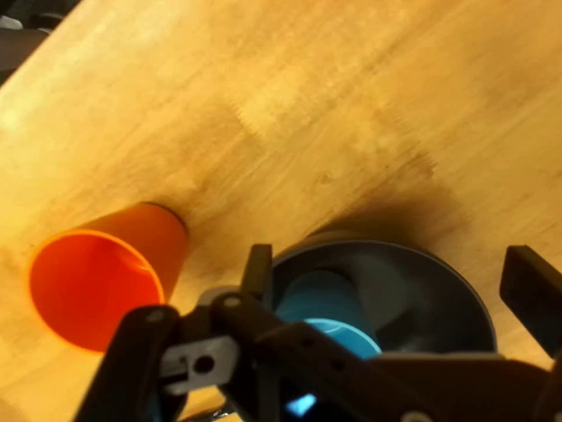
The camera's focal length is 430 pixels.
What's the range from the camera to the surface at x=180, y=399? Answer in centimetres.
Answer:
11.3 centimetres.
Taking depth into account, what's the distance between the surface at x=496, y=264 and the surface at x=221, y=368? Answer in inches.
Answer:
9.9 inches.
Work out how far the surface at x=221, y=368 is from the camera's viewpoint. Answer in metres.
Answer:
0.117 metres.
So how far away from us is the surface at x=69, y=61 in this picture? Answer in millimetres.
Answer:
287 millimetres.
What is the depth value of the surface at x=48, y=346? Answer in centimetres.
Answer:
36.0 centimetres.
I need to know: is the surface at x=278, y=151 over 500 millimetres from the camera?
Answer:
No.
